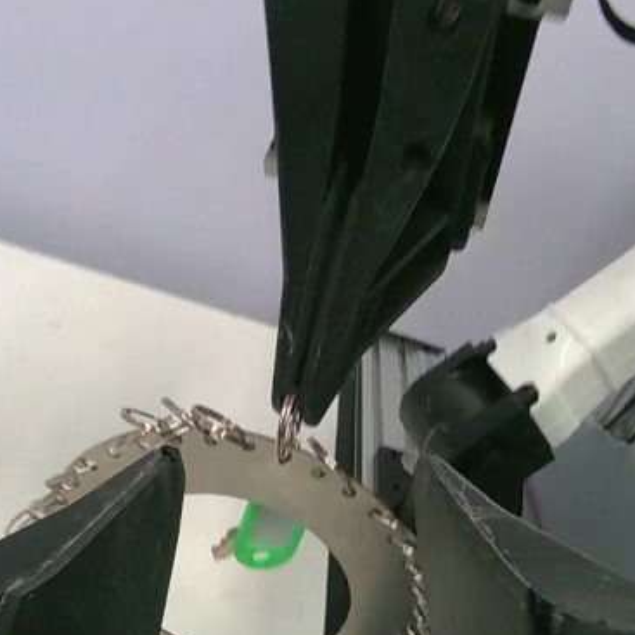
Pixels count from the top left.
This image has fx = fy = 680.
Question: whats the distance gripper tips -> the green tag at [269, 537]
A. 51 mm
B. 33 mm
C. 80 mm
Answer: C

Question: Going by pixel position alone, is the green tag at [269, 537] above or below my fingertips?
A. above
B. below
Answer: B

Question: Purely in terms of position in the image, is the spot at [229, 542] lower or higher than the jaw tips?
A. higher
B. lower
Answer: B

